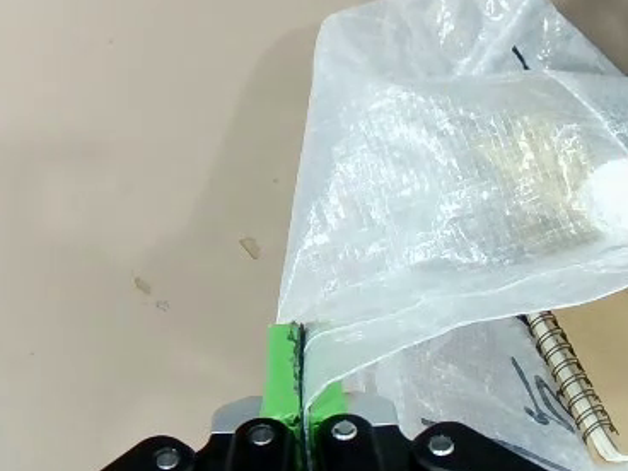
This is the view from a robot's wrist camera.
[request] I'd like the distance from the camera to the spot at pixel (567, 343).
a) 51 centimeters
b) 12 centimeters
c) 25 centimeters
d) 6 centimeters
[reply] c)
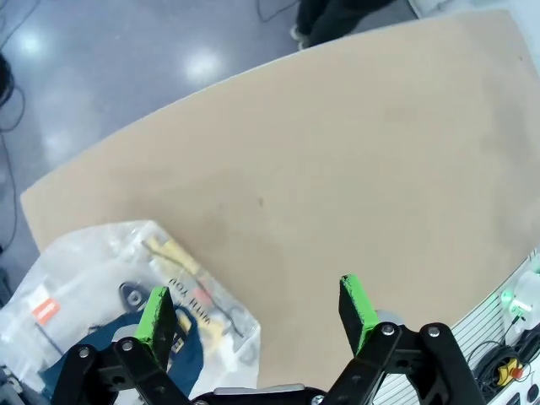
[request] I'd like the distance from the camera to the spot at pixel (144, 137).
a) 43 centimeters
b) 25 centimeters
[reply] a)
